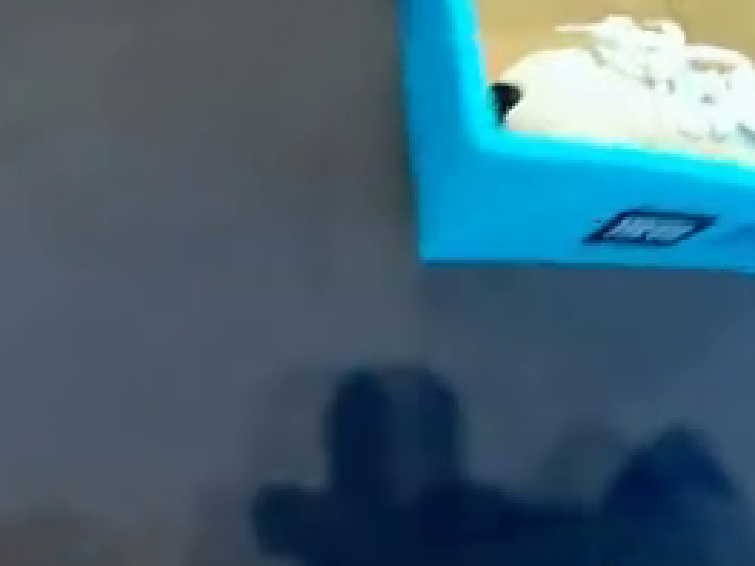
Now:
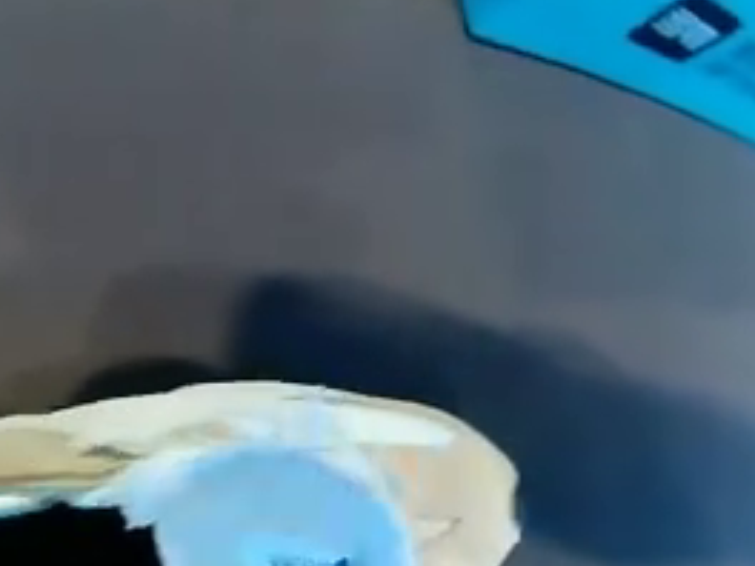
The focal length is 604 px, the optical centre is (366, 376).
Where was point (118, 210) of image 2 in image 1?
[118, 469]
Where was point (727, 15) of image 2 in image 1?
[692, 215]
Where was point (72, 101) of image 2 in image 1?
[83, 384]
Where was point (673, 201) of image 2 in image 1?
[660, 392]
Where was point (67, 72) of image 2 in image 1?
[77, 359]
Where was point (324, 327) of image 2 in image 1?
[259, 553]
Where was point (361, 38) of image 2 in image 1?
[307, 292]
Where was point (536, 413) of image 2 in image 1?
out of view
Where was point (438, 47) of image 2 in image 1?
[386, 283]
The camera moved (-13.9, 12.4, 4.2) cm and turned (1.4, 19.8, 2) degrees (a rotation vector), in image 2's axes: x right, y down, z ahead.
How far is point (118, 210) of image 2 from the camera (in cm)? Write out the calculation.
Match in image 1: (118, 469)
Lens distortion: too large to triangulate
Estimated depth: about 20.0 cm
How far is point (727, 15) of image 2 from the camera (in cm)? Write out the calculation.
Match in image 1: (692, 215)
Lens distortion: too large to triangulate
Estimated depth: about 24.1 cm
